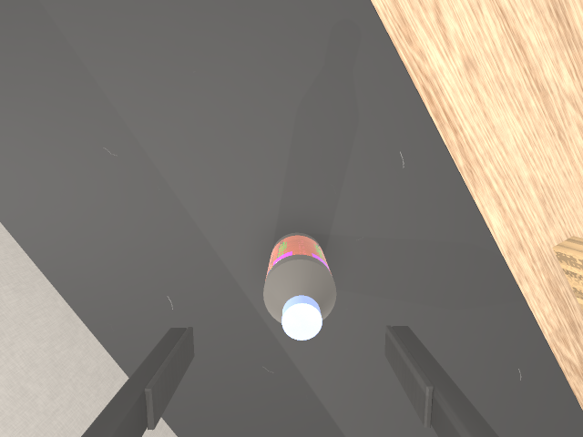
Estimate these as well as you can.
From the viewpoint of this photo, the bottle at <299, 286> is 23.0 centimetres away.
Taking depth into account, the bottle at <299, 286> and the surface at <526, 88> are 137.5 centimetres apart.
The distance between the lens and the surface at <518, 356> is 38.6 centimetres.
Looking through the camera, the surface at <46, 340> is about 53.6 centimetres away.
